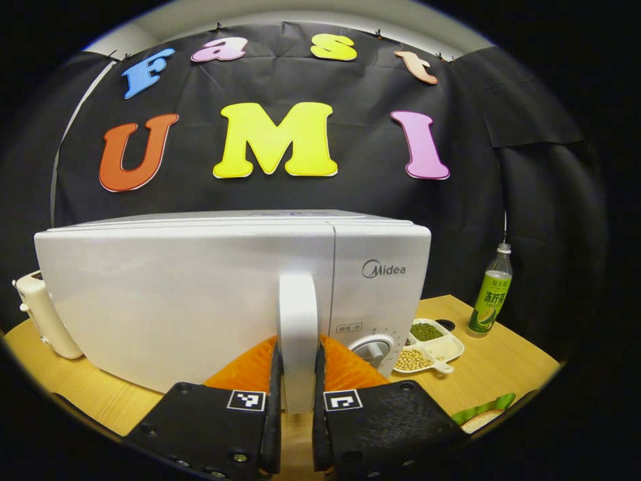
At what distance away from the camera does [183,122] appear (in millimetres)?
467

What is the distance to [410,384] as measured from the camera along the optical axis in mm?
64

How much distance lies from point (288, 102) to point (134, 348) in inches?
28.82

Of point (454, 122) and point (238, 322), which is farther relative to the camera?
point (454, 122)

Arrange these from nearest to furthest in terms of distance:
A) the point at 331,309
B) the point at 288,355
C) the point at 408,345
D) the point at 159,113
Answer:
the point at 288,355
the point at 331,309
the point at 408,345
the point at 159,113

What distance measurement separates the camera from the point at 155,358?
112 mm

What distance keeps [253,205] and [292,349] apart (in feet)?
1.608

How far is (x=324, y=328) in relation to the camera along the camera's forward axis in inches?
5.01

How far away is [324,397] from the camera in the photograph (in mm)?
62

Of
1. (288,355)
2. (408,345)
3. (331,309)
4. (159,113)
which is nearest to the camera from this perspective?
(288,355)

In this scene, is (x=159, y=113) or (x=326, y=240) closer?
(x=326, y=240)

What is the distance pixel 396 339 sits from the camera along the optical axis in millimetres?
145

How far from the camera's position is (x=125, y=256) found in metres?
0.095

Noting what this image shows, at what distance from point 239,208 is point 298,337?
0.495m

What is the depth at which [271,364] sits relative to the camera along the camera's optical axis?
0.093m

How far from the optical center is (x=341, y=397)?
6.1 centimetres

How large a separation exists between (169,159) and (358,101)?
635 millimetres

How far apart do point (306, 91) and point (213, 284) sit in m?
0.714

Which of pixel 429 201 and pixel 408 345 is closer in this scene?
pixel 408 345

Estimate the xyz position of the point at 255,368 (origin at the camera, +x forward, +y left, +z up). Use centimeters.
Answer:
(8.7, 3.1, -7.5)

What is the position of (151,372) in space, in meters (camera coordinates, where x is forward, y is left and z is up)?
(0.112, 0.152, -0.141)

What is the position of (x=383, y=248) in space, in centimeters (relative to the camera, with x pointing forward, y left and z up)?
(12.3, -3.8, -0.5)

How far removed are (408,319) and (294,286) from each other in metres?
0.096
